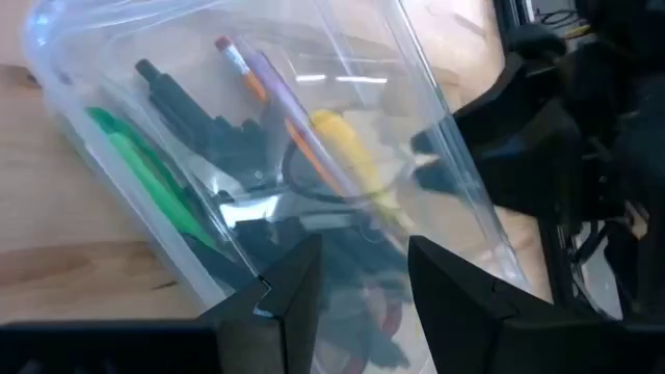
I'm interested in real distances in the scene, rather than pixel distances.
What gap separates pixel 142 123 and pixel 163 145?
0.012 meters

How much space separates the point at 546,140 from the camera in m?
0.144

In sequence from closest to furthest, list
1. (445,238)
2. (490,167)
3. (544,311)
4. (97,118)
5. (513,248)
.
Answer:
(544,311) → (97,118) → (490,167) → (445,238) → (513,248)

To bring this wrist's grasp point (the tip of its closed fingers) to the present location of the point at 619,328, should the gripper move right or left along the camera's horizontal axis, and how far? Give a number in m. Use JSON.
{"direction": "right", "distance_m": 0.020}

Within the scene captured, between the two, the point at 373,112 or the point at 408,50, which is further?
the point at 408,50

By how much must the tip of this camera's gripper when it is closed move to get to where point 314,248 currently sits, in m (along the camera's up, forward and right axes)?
(0.003, -0.016, -0.016)

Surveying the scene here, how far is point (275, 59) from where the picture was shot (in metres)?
0.187

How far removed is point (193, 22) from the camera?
0.158m

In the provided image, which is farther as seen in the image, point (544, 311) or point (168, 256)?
point (168, 256)

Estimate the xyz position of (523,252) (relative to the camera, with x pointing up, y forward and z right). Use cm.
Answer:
(-7.0, 37.4, 21.0)

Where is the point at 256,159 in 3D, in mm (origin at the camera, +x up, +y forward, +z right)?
(15, 162, -38)

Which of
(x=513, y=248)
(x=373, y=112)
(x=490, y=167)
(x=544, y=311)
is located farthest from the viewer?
(x=513, y=248)

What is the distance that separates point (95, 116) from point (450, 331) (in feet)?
0.450

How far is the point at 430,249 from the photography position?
3.63 inches

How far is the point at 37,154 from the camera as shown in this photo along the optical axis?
0.117 meters

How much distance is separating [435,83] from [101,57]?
25.7 centimetres

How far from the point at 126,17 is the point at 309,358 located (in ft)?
0.492

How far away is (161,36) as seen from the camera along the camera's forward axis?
146 mm

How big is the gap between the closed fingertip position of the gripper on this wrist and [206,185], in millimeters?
77

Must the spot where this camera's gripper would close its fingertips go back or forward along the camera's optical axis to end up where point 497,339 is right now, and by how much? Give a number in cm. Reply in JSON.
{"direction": "back", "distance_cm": 5.2}

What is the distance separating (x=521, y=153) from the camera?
0.152 metres

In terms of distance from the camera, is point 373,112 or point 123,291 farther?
point 373,112

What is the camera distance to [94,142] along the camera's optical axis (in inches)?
4.77

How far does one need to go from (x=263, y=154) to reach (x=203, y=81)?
0.043 meters

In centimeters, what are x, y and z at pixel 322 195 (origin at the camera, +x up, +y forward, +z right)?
(-0.3, 18.5, -0.7)

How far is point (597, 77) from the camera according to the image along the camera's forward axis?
15.3 centimetres
